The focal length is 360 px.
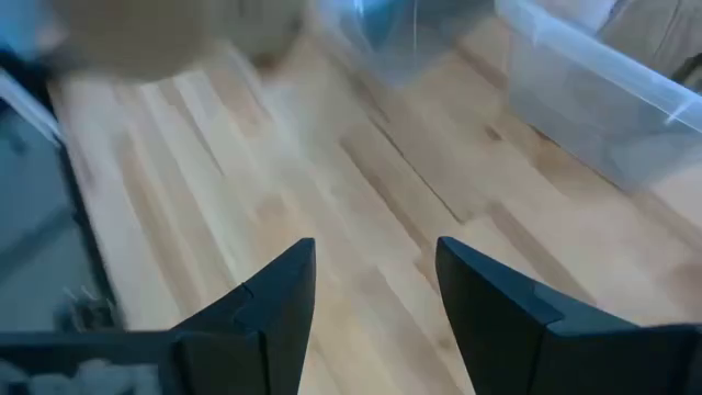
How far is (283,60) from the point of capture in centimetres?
45.8

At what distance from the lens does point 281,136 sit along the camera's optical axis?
0.425 metres

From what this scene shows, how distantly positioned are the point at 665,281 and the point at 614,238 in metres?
0.046

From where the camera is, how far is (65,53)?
58.3 centimetres

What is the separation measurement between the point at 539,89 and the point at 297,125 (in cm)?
25.4

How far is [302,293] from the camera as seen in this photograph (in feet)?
0.278

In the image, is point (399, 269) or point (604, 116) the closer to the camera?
point (604, 116)

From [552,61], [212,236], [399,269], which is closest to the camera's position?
[552,61]

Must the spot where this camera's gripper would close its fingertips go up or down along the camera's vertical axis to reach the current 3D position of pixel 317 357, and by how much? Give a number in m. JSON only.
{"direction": "down", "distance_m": 0.133}

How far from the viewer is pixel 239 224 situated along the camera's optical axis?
40.6 centimetres

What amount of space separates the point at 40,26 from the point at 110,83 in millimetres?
221

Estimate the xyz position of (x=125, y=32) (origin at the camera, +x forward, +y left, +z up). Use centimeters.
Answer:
(56.9, 36.2, 26.9)

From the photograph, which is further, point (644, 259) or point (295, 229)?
point (295, 229)

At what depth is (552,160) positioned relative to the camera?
333mm

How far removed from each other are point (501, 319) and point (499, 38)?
0.393 m

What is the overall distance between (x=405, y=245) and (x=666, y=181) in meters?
0.230

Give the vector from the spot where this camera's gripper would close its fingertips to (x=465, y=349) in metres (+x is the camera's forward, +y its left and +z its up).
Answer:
(-0.022, -0.018, -0.019)

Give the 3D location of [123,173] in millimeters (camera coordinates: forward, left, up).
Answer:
(481, 308, 34)

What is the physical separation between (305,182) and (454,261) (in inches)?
12.56

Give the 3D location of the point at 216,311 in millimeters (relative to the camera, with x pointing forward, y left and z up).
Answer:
(64, 24, -20)

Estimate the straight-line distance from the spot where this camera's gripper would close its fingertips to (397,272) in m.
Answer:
0.241

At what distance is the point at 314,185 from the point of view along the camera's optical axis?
15.49 inches

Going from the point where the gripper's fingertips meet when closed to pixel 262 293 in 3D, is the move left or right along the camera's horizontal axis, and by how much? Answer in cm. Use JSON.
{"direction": "left", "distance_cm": 2.8}

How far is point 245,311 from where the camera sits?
0.064 meters

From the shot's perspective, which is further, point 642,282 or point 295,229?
point 295,229

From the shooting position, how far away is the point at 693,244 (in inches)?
11.21

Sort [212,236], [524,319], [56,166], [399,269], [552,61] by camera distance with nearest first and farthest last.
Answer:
[524,319] < [552,61] < [399,269] < [212,236] < [56,166]
